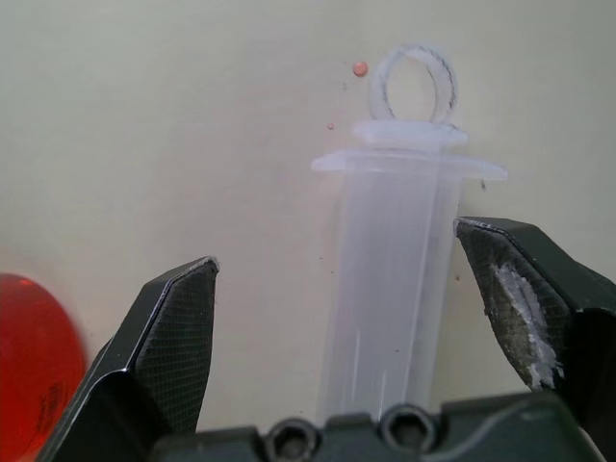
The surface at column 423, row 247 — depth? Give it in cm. 10.6 centimeters
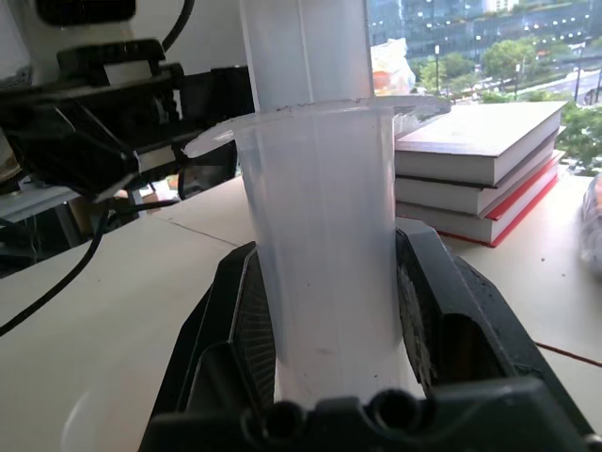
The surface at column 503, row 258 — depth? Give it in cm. 36.2 centimeters
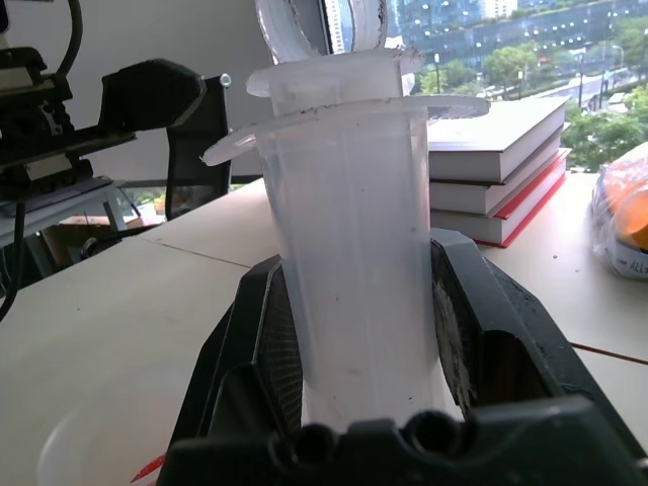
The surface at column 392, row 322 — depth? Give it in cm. 8.5 centimeters
